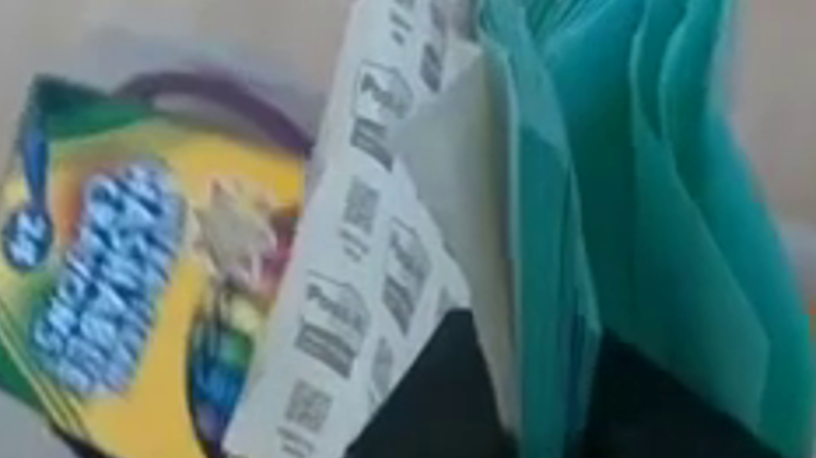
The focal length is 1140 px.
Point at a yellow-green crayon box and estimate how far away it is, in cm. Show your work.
Location: (148, 208)
Opposite edges: (108, 455), (212, 132)
Apparent size = √((212 - 108)² + (455 - 132)²) = 339 px
Actual size ≈ 7.3 cm
Distance from the camera = focal length · actual size / apparent size = 1140 · 7.3 / 339 = 24.5 cm
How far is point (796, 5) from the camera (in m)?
0.242
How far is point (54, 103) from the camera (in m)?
0.258
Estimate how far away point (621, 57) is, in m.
0.106
